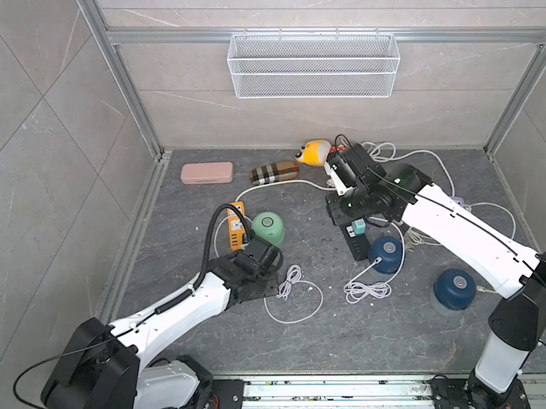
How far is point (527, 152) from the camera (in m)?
1.11
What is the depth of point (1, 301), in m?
0.65
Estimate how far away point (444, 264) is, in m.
0.96
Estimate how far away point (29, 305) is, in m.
0.71
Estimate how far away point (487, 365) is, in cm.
62.1
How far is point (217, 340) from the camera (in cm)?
83.5
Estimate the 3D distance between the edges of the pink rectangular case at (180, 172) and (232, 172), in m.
0.17
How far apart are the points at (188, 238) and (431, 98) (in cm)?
85.9
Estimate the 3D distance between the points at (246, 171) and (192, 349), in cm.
55.4
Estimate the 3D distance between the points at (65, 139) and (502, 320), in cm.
94.0
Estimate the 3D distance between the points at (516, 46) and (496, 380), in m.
0.85
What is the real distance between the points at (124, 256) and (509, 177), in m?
1.27
